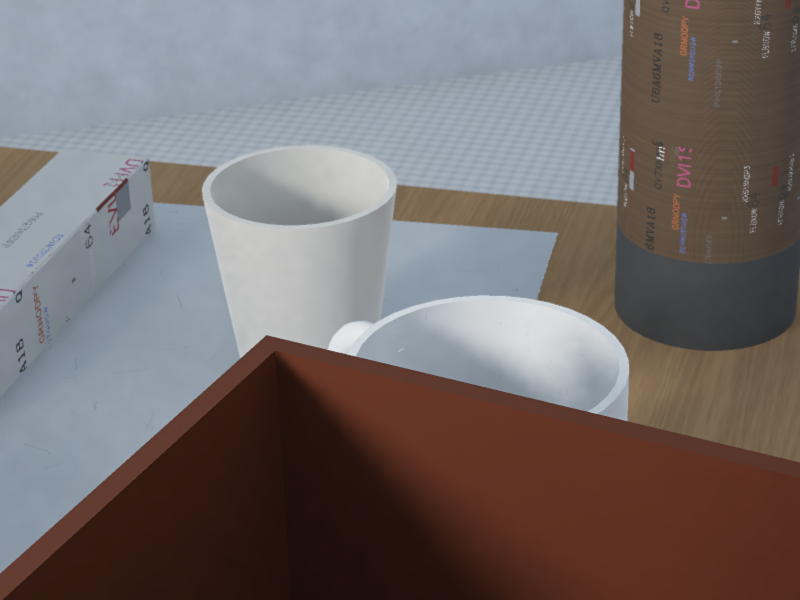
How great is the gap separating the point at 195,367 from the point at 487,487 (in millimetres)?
266

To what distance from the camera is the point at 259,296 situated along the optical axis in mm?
738

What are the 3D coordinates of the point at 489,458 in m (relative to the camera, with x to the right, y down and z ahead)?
(0.025, 0.044, 0.546)

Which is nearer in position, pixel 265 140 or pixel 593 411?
pixel 593 411

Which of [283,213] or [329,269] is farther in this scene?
[283,213]

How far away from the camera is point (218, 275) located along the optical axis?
2.829ft

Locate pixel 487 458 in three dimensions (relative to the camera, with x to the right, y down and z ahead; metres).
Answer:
(0.024, 0.044, 0.546)

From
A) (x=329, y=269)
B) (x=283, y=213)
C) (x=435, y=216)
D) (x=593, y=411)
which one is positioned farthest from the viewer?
(x=435, y=216)

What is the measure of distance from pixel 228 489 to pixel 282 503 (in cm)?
3.6

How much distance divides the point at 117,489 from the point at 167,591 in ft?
0.15

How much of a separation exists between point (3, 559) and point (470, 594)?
7.58 inches

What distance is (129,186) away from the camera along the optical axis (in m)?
0.87

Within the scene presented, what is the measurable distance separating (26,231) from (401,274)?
162mm

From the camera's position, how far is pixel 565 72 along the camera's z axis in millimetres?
3394

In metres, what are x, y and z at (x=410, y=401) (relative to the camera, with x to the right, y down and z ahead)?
(0.003, 0.028, 0.550)

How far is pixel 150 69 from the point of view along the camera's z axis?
322.5 cm

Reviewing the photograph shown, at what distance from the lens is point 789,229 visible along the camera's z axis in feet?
2.57

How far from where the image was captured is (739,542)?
0.52 metres

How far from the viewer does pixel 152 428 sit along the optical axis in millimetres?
754

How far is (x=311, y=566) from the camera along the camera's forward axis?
0.60 metres

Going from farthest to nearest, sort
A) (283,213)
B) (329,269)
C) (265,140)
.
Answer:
1. (265,140)
2. (283,213)
3. (329,269)

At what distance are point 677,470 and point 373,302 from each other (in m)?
0.25

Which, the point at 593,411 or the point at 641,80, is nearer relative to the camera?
the point at 593,411
